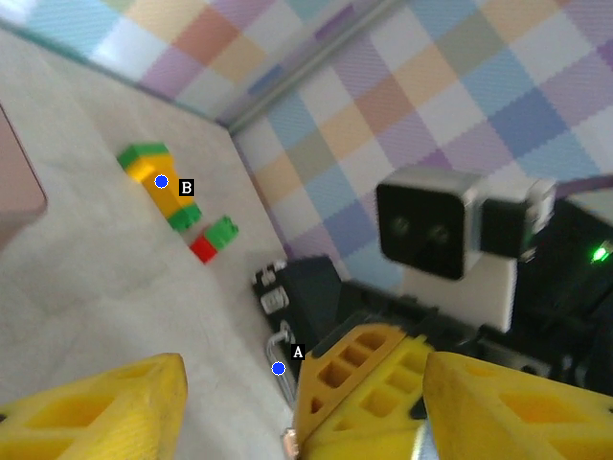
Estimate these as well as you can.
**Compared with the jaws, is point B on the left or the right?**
left

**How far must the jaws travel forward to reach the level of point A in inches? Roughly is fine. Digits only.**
12

